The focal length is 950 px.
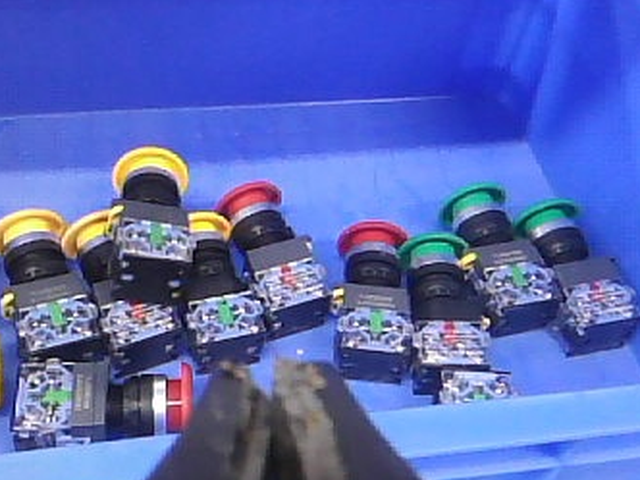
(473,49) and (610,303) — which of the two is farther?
(473,49)

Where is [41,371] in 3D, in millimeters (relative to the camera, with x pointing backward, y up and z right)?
(-409, -57, -121)

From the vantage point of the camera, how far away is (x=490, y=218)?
50.2cm

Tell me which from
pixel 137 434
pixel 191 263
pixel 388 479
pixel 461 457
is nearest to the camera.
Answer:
pixel 388 479

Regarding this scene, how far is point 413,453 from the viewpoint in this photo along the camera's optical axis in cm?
26.6

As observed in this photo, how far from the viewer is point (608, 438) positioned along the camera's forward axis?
0.976 ft

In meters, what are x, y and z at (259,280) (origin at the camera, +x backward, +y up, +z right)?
(-0.461, -0.020, -0.030)

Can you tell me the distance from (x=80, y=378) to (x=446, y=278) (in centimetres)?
18.3

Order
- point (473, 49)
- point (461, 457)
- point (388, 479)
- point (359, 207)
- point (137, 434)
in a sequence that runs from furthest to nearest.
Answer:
point (473, 49) > point (359, 207) > point (137, 434) > point (461, 457) > point (388, 479)

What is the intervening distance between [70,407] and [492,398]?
7.31 inches

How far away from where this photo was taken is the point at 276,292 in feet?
1.50

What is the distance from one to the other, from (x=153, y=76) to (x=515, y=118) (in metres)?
0.22

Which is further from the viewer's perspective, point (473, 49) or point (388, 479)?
point (473, 49)

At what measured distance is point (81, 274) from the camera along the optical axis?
0.47m

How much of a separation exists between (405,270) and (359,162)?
93mm

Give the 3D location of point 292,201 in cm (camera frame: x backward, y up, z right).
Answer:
(-53.1, 2.2, -1.6)

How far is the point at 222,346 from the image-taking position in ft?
1.45

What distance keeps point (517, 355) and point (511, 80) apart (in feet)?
0.62

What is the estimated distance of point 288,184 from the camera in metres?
0.54

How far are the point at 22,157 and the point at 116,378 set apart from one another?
153mm

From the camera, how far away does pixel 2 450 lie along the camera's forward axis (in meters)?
0.41

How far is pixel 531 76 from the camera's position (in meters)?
0.58

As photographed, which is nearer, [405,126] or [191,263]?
[191,263]
